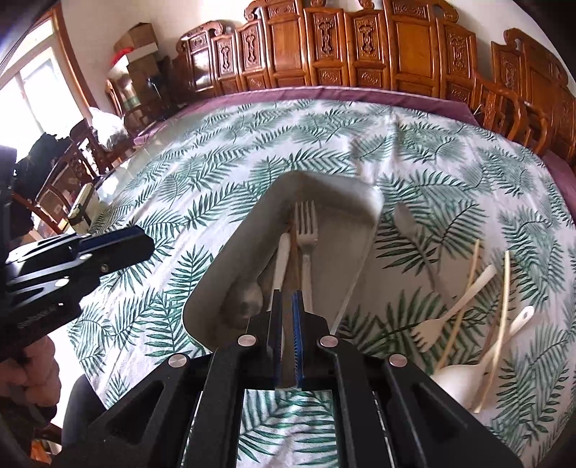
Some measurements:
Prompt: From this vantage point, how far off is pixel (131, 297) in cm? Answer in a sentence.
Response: Relative to the camera, pixel (131, 297) sits at a depth of 25.0 cm.

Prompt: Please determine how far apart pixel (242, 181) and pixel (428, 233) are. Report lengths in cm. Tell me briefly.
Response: Going straight from pixel (242, 181) to pixel (428, 233) covers 28.1 cm.

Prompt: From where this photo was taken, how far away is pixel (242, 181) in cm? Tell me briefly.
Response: The scene depth at pixel (242, 181) is 34.5 cm.

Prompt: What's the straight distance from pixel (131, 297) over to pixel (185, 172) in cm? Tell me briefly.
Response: As the crow flies, pixel (131, 297) to pixel (185, 172) is 28.2 cm.

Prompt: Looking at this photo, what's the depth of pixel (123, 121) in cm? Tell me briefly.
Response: The photo places pixel (123, 121) at a depth of 109.3 cm.

